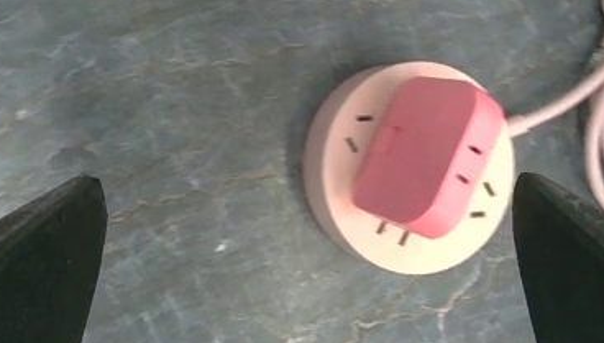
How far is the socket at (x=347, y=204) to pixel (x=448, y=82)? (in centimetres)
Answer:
7.2 centimetres
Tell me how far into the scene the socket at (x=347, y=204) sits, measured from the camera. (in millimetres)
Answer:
323 millimetres
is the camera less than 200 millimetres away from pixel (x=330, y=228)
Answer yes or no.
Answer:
no
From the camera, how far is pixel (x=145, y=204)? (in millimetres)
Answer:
325 millimetres
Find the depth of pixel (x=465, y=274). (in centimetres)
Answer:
37.9 centimetres
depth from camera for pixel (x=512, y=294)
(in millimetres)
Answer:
389 millimetres
